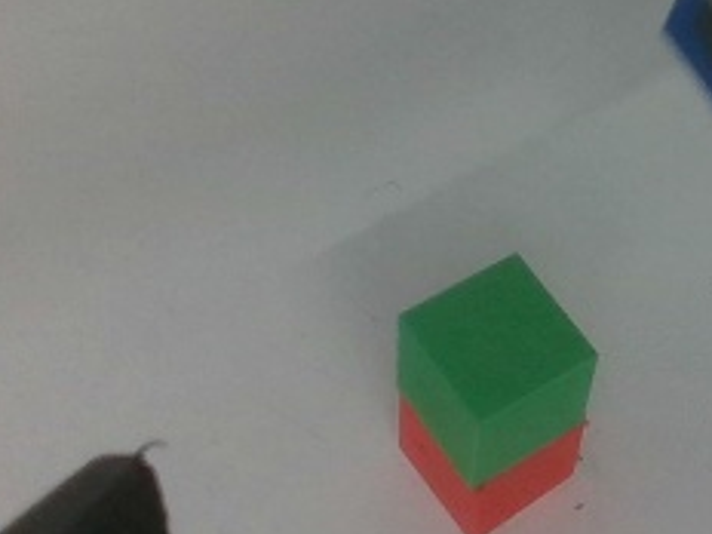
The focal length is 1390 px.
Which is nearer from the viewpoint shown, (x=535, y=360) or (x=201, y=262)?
(x=535, y=360)

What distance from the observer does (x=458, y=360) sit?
47.2cm

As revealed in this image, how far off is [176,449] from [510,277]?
0.168 meters

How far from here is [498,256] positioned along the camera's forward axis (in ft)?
2.050

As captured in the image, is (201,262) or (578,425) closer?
(578,425)

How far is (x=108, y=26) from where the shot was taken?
0.715 metres

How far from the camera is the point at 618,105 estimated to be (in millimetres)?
671

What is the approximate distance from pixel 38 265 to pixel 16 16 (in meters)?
0.155

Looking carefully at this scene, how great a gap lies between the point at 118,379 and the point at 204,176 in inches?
4.37

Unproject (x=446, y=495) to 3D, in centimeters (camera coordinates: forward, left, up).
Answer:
(54.4, -3.5, -8.8)

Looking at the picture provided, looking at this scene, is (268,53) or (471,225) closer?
(471,225)

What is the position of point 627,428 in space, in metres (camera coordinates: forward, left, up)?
(0.571, -0.112, -0.067)

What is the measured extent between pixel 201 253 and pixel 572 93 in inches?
7.71

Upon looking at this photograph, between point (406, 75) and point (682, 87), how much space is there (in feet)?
0.453

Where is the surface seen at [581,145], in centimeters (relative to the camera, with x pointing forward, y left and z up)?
(65.7, -10.7, 5.8)

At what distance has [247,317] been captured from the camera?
61.4 centimetres

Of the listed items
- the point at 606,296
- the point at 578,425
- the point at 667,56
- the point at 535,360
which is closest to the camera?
the point at 535,360

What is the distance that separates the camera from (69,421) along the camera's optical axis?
1.932 feet

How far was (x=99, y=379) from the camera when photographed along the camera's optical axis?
23.61 inches

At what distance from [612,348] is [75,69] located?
0.298 metres

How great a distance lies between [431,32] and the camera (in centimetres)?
70.7

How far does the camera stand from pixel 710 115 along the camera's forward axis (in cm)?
66.3

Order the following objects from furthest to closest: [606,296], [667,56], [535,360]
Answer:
[667,56] > [606,296] > [535,360]
